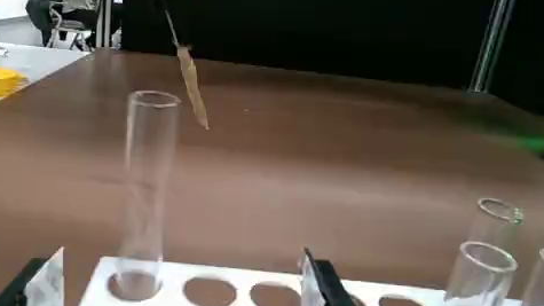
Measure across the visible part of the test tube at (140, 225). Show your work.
True span ≈ 8.6 cm
Endpoints: (133, 300), (155, 92)
Span in the image = √((155 − 133)² + (300 − 92)²) = 209 px
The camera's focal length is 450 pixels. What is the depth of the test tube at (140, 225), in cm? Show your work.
Distance from the camera = focal length × true span ÷ span in the image = 450 × 8.6 ÷ 209 = 18.5 cm
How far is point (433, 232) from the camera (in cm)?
46.2
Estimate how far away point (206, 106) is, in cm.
84.9
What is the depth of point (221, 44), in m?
1.37
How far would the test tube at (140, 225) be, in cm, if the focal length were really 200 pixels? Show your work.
Distance from the camera = focal length × true span ÷ span in the image = 200 × 8.6 ÷ 209 = 8.2 cm
